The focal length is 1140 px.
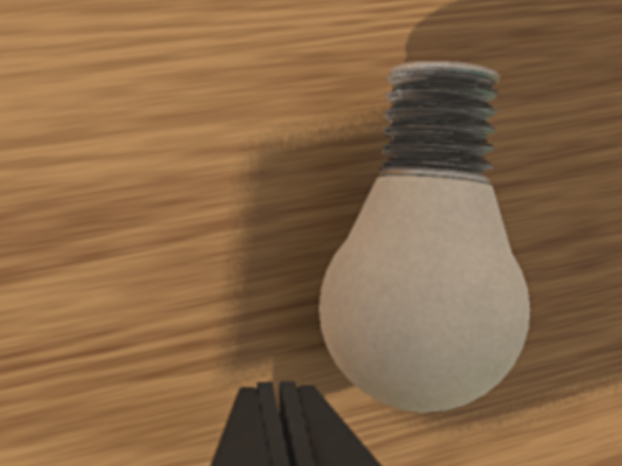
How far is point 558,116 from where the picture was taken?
0.561ft

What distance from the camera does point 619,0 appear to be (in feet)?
0.578

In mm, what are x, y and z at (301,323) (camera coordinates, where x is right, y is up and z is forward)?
(-1, -12, 150)

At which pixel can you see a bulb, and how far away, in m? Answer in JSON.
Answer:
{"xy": [429, 253], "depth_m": 0.134}

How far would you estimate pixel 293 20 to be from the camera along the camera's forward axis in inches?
5.89

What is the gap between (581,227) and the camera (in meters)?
0.173

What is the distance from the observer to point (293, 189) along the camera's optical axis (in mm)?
150

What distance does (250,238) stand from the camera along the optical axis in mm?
147

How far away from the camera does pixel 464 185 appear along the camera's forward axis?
0.138m

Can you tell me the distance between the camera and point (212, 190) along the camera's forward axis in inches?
5.67
